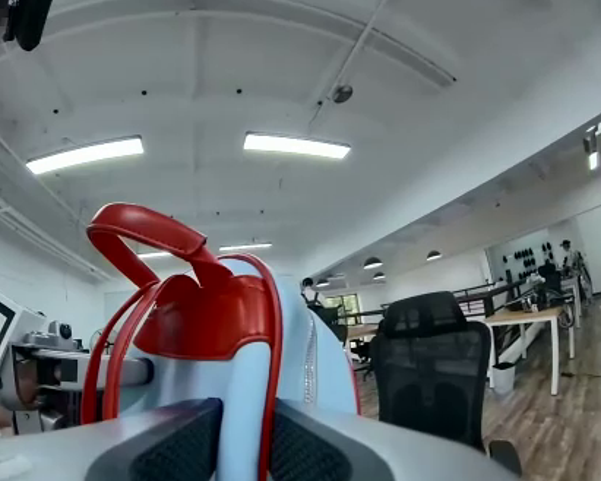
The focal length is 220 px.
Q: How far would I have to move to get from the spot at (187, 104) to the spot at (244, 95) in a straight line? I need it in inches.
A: 26.3 in.
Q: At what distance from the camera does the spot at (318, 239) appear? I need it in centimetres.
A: 545.1 cm.
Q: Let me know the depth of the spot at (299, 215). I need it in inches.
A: 222.8 in.
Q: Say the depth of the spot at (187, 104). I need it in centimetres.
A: 227.4 cm.
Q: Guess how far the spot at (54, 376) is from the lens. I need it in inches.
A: 3.2 in.
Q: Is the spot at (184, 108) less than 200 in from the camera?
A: Yep.
